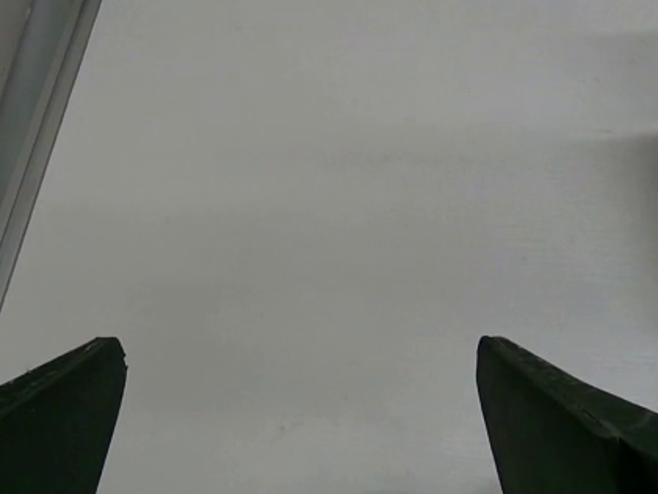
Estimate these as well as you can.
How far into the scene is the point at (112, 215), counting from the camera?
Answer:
42.8 cm
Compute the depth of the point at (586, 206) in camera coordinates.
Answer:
39.5 cm
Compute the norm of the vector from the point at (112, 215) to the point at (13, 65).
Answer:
26.8 cm
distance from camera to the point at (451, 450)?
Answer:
33.4 cm
